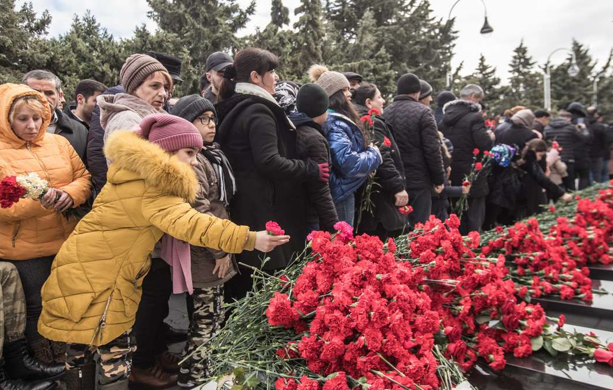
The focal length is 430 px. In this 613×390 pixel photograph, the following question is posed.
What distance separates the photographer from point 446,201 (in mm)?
5225

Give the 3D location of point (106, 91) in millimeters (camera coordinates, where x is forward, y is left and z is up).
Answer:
(3606, 1661, 858)

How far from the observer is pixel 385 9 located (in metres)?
28.9

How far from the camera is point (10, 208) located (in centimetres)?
249

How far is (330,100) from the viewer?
366cm

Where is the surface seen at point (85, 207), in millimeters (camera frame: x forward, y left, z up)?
(2823, 1446, -83)

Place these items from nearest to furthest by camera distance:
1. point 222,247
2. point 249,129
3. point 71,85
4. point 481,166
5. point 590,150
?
1. point 222,247
2. point 249,129
3. point 481,166
4. point 590,150
5. point 71,85

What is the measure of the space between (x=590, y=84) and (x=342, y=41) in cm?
2397

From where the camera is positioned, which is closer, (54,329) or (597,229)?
(54,329)

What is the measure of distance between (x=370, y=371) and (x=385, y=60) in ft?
72.3

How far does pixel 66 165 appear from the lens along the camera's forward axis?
2832 mm

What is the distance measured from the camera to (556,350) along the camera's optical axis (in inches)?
91.0

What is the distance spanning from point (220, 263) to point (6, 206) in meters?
1.17

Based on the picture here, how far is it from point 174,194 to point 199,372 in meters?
1.26

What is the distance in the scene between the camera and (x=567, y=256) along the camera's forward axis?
11.0 feet

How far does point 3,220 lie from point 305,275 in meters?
1.96

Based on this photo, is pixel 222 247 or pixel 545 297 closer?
pixel 222 247

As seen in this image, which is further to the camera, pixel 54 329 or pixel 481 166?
pixel 481 166

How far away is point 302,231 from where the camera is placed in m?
2.99

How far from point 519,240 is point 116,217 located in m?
2.93

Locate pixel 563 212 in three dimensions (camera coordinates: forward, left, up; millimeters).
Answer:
(5045, -3110, -215)

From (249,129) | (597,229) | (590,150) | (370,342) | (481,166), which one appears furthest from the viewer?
(590,150)

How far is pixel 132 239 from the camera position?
84.1 inches
